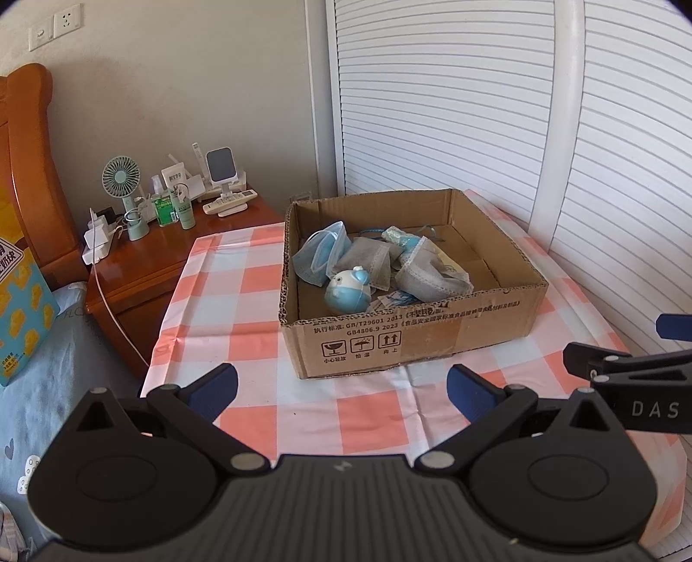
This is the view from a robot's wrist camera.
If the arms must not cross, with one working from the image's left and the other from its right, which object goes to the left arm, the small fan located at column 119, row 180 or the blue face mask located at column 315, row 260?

the small fan

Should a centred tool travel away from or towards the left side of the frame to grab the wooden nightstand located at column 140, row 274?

towards

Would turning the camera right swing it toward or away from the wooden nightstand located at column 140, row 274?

away from

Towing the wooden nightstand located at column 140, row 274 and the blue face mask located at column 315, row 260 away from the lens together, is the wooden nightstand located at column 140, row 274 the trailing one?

no

